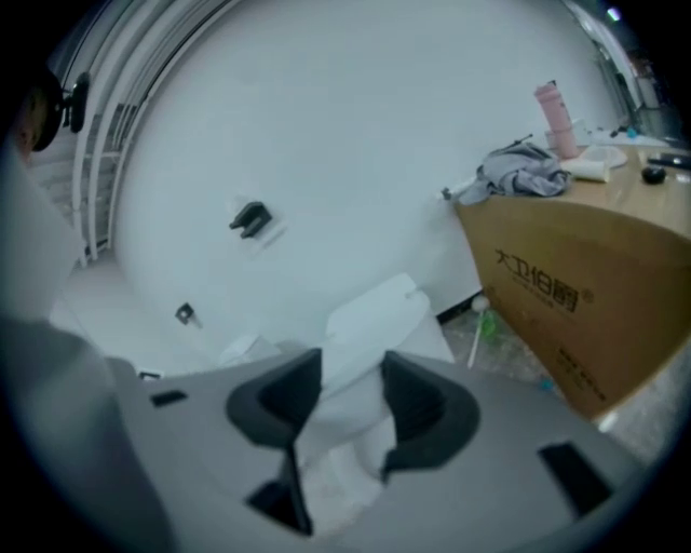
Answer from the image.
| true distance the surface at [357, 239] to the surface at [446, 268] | 18.6 in |
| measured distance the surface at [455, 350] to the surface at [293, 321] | 37.1 in |
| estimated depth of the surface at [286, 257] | 30.9 in |
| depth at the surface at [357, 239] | 28.7 in |
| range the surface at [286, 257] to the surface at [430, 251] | 27.8 in |
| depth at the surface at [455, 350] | 28.0 in |
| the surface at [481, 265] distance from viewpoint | 25.9 in |
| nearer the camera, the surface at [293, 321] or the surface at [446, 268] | the surface at [446, 268] |
